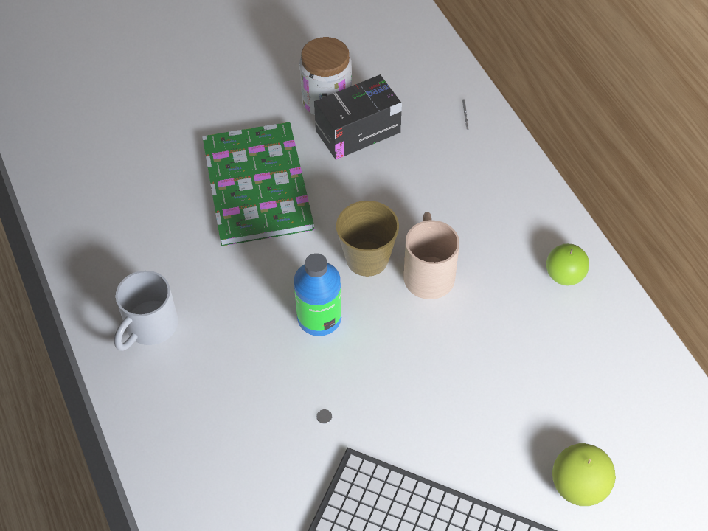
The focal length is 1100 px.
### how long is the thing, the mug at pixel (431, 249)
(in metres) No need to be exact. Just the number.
0.1

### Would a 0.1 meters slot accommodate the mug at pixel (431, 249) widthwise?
yes

